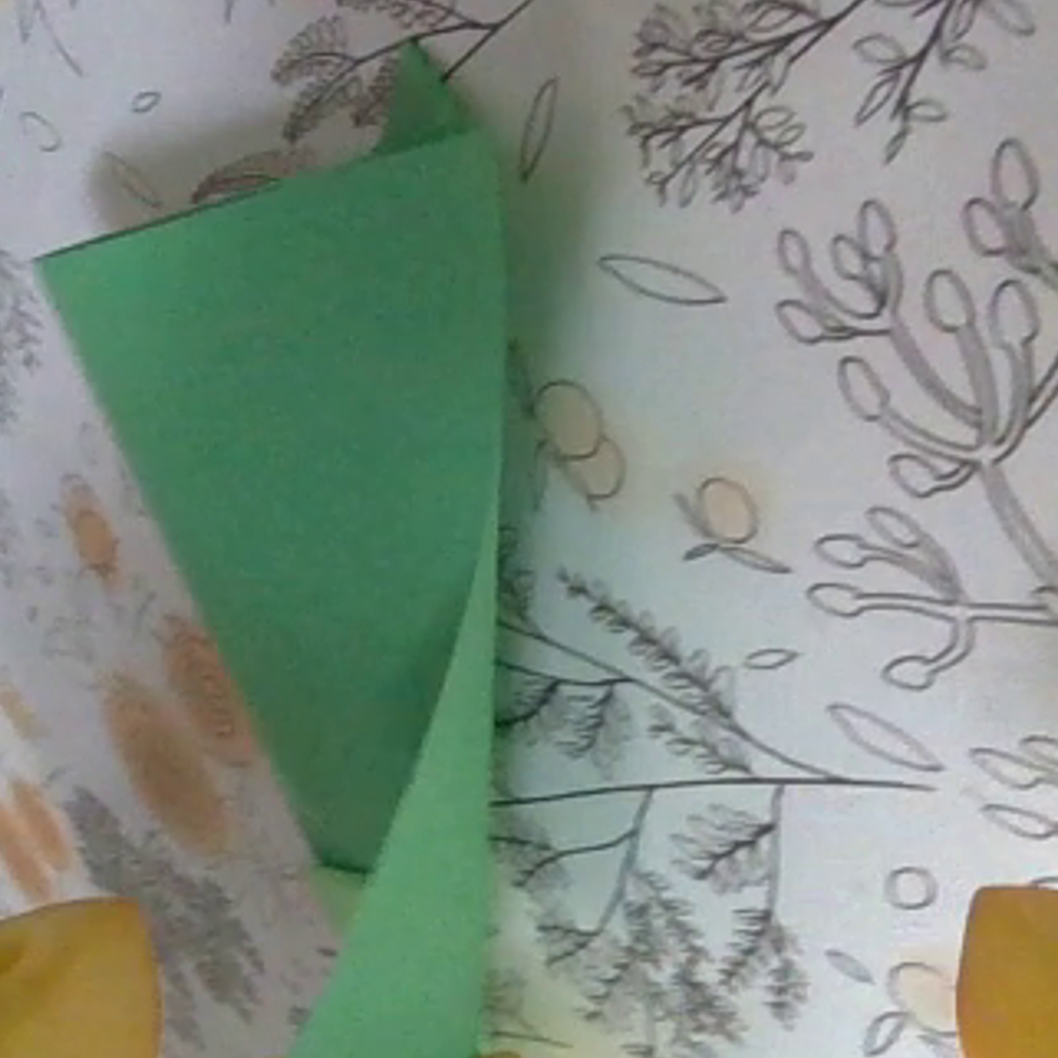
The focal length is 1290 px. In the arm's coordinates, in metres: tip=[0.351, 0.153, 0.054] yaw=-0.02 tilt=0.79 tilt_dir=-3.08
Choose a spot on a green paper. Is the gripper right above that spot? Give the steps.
Green paper: pixel (288, 344)
Where the gripper would land: (877, 693)
Gap right in the image ≈ -0.074 m
Gap up in the image ≈ 0.018 m
Image right, in the arm's axes = (cos(yaw), sin(yaw)) = (cos(-0.02), sin(-0.02)) = (1.000, -0.020)
Image up, in the arm's axes = (-sin(yaw), cos(yaw)) = (0.020, 1.000)
Move = gap right · image right + gap up · image up = -0.074 · (1.000, -0.020) + 0.018 · (0.020, 1.000) = (-0.074, 0.019) m
Target = tip + move = (0.351, 0.153) + (-0.074, 0.019) = (0.277, 0.172) m
Distance to move = √((-0.074)² + 0.019²) = 0.076 m
Lined up (within 0.02 m)? 0.076 ≥ 0.02, so no
